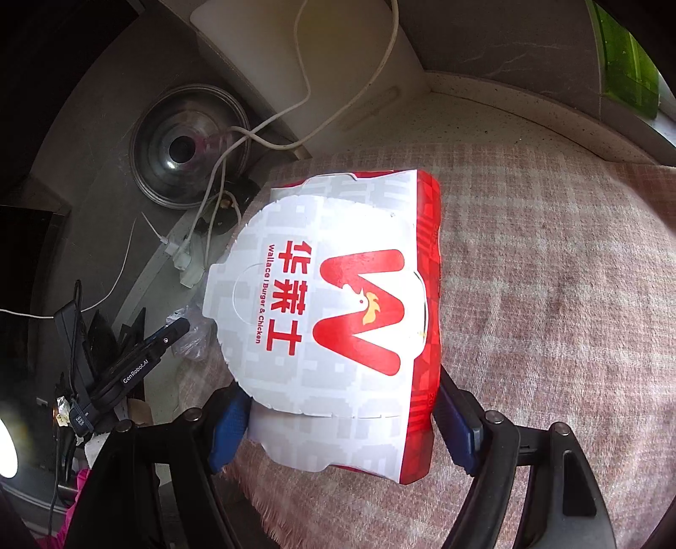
What is the distance between the camera and point (174,441) in centimetres? Round it. Format: JSON
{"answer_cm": 6}
What is the distance between the camera and point (513,140) in centimetres? Round it. Format: JSON
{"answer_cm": 24}
What is the distance between the camera and point (462,369) in centimetres? Round it. Format: JSON
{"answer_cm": 17}
What is the distance between the camera and point (385,129) in centimetres? Round it. Format: JSON
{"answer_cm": 37}
What is the distance between the camera and point (439,455) in centimetres? Round it. Format: JSON
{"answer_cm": 15}
